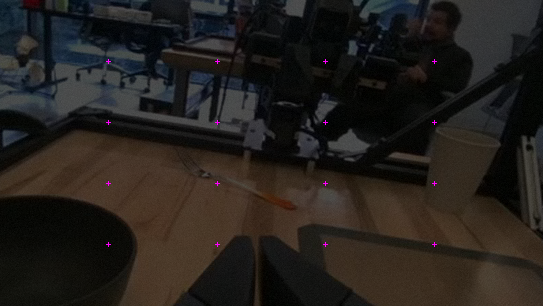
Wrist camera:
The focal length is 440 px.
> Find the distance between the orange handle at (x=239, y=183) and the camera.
Roughly 64.4 cm.
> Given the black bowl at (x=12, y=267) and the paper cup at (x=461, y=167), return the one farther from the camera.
The paper cup.
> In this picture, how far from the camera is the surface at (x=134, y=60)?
Roughly 454.0 cm.
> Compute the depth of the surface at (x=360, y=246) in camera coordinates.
Roughly 52.9 cm.
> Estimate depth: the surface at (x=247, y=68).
Roughly 58.4 cm.
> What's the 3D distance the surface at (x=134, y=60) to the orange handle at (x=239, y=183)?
Roughly 425.8 cm.
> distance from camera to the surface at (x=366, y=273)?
Roughly 47.0 cm.
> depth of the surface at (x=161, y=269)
Roughly 40.8 cm.
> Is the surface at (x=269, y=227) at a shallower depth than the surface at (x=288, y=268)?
No.
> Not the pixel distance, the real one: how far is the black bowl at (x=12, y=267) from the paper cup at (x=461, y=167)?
Roughly 57.6 cm.
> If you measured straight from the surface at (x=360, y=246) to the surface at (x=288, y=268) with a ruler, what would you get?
Roughly 46.3 cm.
